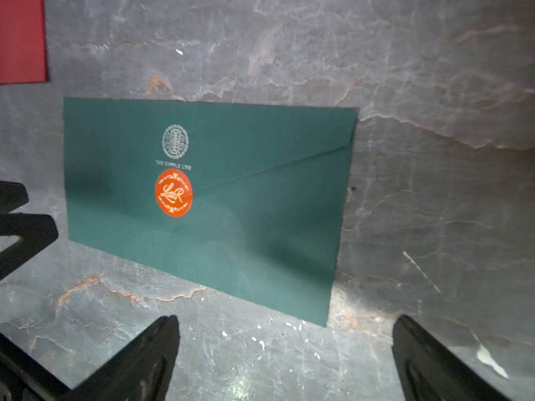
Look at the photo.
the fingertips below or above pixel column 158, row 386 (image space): above
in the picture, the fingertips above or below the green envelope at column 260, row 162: below
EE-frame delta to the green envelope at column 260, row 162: left 1.5 cm, up 4.8 cm, forward 6.3 cm
